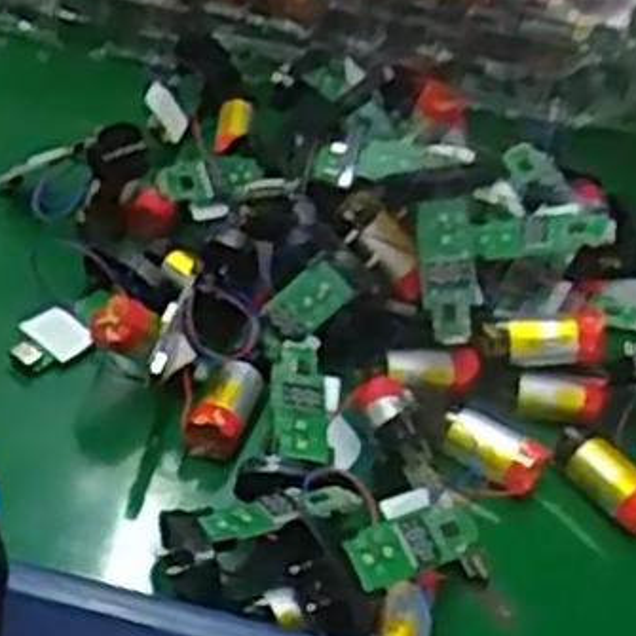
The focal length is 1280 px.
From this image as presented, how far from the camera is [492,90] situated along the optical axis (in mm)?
526

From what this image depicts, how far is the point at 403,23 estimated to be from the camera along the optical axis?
50.1 centimetres

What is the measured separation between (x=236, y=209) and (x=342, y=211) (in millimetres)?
35

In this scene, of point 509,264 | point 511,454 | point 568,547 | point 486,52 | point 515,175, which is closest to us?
point 511,454

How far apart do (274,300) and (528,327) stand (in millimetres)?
77

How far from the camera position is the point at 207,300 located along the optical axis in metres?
0.39

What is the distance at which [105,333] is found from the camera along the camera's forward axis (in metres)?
0.36

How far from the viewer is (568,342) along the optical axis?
15.62 inches

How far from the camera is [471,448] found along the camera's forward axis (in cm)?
38.4

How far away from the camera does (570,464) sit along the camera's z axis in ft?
1.26

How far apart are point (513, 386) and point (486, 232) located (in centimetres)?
4.8

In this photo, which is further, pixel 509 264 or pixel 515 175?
pixel 515 175

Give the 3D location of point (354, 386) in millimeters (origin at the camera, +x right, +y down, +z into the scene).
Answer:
(11, 21, 392)

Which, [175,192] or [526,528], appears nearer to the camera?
[175,192]

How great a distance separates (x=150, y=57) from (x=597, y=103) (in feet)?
0.59

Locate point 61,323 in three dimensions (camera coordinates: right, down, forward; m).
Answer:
(-0.080, 0.002, 0.396)

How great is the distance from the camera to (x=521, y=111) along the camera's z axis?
1.702ft

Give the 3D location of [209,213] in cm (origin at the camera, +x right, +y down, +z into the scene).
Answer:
(-3.5, -3.4, 42.1)

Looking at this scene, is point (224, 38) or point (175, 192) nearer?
point (175, 192)

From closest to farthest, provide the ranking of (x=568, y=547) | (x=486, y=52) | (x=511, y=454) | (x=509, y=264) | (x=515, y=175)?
(x=511, y=454)
(x=509, y=264)
(x=515, y=175)
(x=486, y=52)
(x=568, y=547)

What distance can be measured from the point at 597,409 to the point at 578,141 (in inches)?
5.68

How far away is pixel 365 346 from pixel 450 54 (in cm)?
15.4

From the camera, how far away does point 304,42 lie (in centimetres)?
50.8
